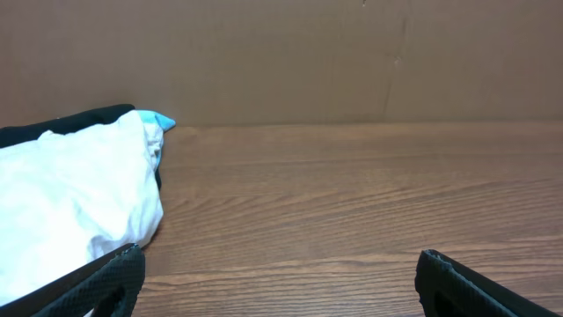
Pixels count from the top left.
Camera-to-spot at (128, 120) range?
Depth: 0.450 metres.

Now find how far the spot at (128, 120) is from the spot at (478, 105).
Close to 0.788 metres.

What's the length of the vector from the spot at (298, 98) to the spot at (309, 35)?
Somewhere around 0.126 metres.

Can you tell how far the spot at (188, 72) is from the camera?
0.550 metres.

